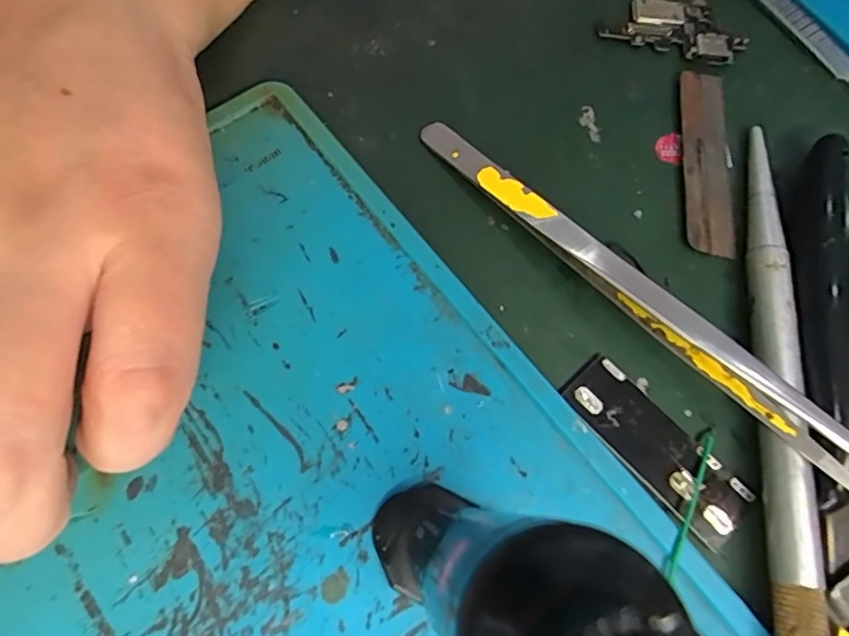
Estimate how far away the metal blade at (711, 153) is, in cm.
14.8
